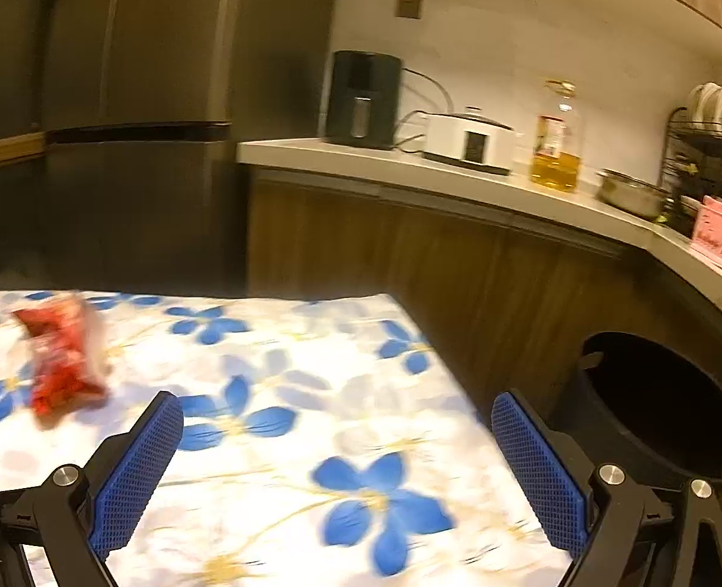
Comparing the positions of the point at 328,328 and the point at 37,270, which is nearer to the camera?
the point at 328,328

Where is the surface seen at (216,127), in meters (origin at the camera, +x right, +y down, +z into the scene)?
(-0.304, -0.356, 0.710)

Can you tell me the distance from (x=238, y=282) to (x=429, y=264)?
489 mm

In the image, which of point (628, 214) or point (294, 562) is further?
point (628, 214)

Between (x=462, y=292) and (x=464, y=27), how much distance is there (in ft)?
3.11

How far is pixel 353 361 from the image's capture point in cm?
38.8

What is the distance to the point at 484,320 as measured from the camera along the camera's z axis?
0.86m

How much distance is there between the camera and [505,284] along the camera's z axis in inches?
32.00

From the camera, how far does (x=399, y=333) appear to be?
1.474 ft

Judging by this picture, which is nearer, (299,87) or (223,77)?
(223,77)

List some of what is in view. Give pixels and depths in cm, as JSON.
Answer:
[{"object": "crumpled red wrapper", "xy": [62, 361], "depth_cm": 20.5}, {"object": "grey fridge", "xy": [144, 95], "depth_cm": 67.3}, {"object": "floral tablecloth", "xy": [279, 443], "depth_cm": 25.1}]

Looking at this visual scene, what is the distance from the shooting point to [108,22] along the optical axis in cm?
60.5

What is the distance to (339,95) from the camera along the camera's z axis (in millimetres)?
992

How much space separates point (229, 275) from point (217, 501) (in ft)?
2.52

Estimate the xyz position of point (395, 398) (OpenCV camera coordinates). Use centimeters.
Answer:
(3.3, 9.7, 34.1)

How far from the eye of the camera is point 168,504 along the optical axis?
183 millimetres

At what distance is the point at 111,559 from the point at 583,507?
0.23 m

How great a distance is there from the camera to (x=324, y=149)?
2.632ft
